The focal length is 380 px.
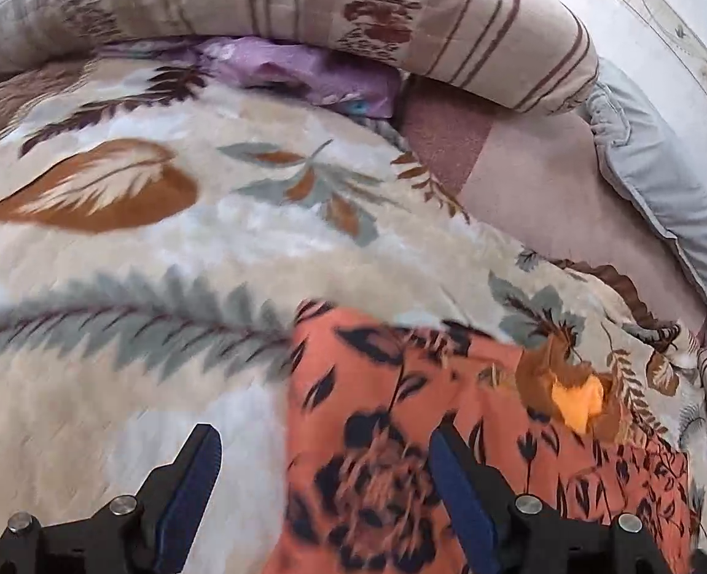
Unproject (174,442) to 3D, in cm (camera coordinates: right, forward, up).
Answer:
(-7.8, 14.2, -6.7)

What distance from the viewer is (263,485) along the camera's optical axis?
14.8 cm

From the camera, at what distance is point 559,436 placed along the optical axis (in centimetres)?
22.0

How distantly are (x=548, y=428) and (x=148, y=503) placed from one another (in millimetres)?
243

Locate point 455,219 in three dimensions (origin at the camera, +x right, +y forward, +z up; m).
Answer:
(0.112, 0.400, 0.075)

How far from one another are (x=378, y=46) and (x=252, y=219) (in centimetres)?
20.4

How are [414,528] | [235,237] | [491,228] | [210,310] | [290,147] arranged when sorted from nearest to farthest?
1. [414,528]
2. [210,310]
3. [235,237]
4. [290,147]
5. [491,228]

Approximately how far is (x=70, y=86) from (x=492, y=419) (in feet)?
1.608

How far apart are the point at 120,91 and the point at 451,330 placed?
39.0 cm

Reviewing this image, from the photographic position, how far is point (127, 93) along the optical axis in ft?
0.993

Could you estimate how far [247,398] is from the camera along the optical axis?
0.173 m

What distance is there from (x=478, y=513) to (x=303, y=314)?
147mm

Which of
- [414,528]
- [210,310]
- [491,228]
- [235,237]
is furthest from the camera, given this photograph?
[491,228]

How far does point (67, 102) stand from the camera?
10.37 inches

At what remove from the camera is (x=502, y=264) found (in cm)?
38.6

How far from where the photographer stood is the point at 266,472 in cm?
15.3

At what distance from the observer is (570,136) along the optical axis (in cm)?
40.5

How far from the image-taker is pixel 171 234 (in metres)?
0.217

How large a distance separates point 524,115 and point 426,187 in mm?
169

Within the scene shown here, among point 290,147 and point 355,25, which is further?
point 290,147

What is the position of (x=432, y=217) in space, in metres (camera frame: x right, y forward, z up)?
(0.080, 0.375, 0.072)

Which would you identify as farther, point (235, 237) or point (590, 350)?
point (590, 350)

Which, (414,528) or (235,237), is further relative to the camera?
(235,237)
